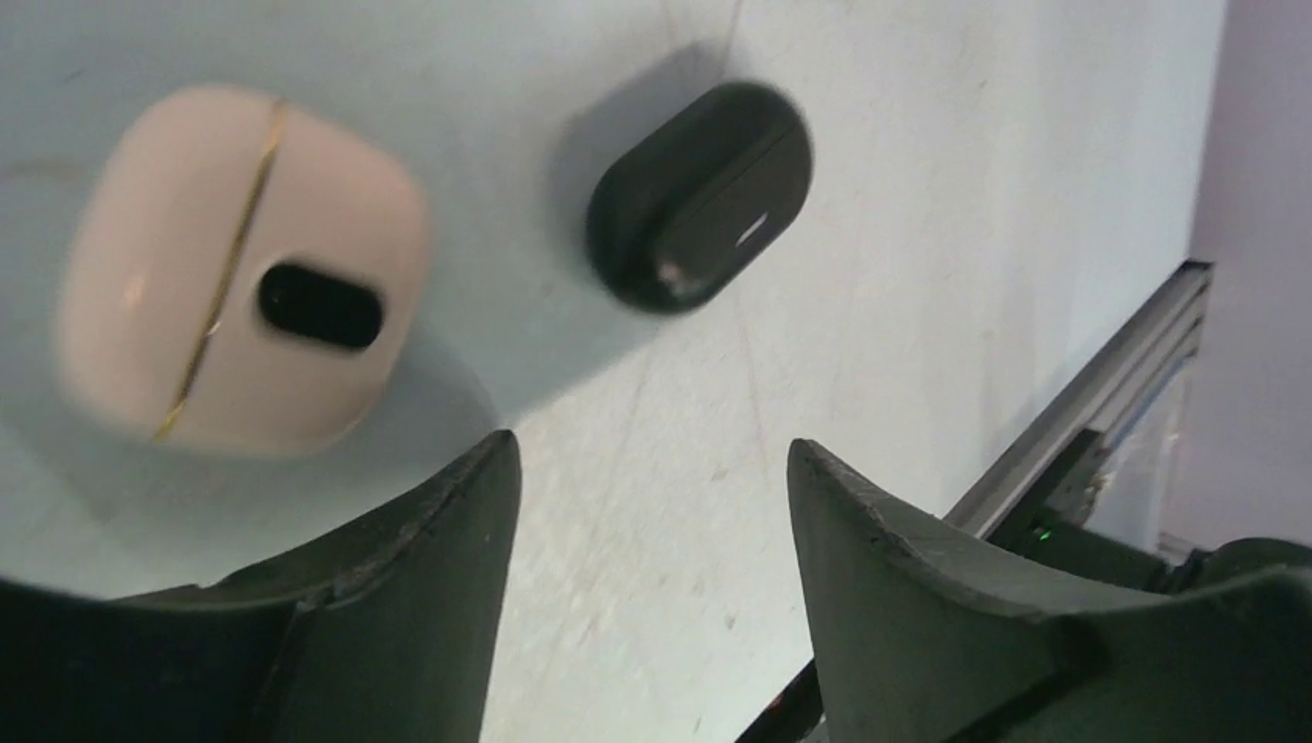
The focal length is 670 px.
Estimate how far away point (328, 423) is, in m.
0.109
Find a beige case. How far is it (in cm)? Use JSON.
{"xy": [243, 186], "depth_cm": 9.0}
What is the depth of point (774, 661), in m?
0.252
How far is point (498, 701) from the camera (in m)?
0.171
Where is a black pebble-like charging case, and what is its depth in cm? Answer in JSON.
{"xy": [698, 197], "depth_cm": 14.2}
